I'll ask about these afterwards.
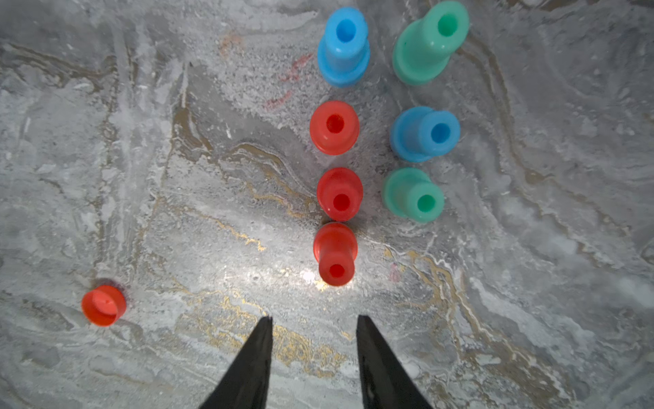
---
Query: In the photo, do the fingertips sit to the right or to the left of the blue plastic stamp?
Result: left
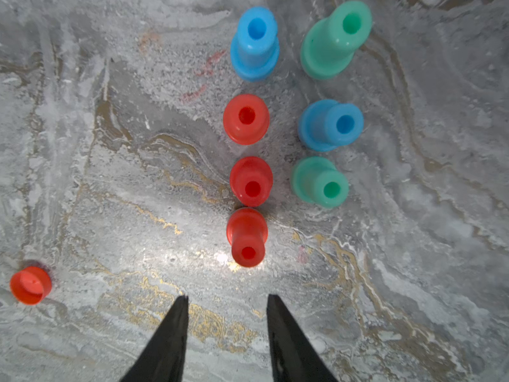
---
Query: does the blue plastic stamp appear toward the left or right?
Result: right
